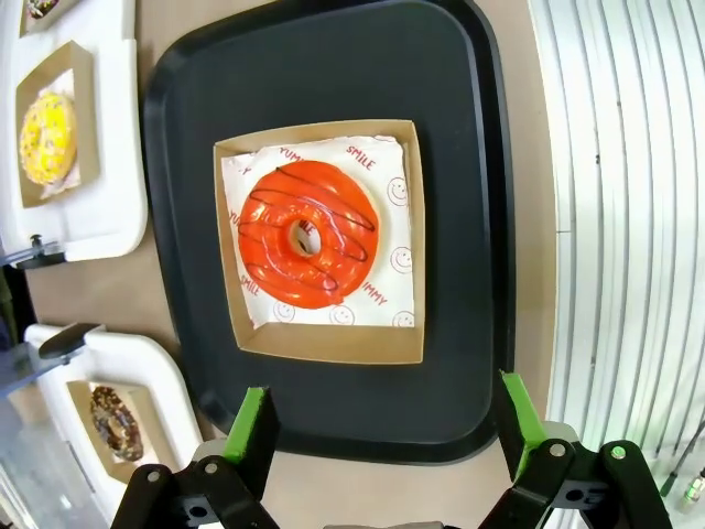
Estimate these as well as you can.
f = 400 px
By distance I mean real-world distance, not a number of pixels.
Prompt: Compute the norm of the vector from the point at (311, 251) to the point at (333, 294).
Response: 3.1 cm

Prompt: Check which of the point at (484, 300) and the point at (72, 470) is farther from the camera.
Response: The point at (72, 470)

Prompt: Depth check: which is nearer the camera, the point at (333, 294) or the point at (277, 384)?
Response: The point at (333, 294)

Prompt: what is distance of the point at (167, 174) to the camera
Response: 29.7 cm

Prompt: Range to the point at (470, 335)?
Response: 26.0 cm

Prompt: Less than 40 cm from the camera: is that where the point at (311, 251) is? Write 1 for yes and 0 for no.
Response: 1

